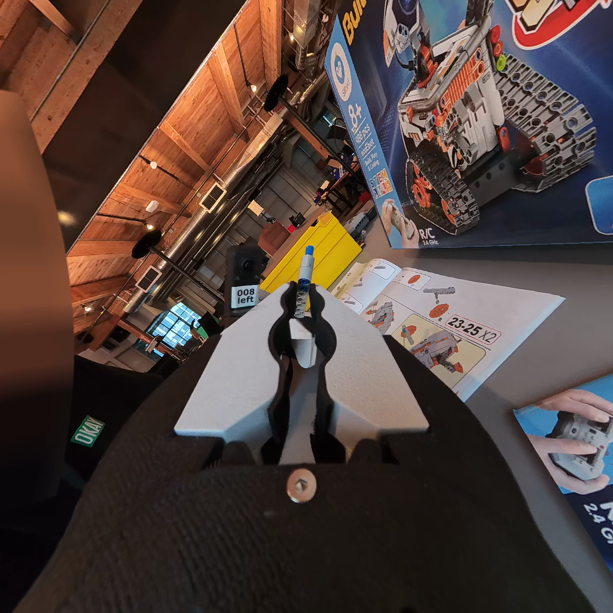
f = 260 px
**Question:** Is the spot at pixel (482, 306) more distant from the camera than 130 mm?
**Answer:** yep

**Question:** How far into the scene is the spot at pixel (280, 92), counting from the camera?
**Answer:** 2824 mm

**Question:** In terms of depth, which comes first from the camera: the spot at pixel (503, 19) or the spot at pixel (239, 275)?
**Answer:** the spot at pixel (503, 19)

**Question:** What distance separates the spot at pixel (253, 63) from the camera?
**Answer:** 4973 mm

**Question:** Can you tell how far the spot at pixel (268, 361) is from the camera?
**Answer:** 84 mm

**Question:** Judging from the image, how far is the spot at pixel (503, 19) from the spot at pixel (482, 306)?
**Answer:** 151 mm

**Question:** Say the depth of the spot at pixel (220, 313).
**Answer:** 4668 mm

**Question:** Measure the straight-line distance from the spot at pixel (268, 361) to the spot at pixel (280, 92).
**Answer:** 3630 mm

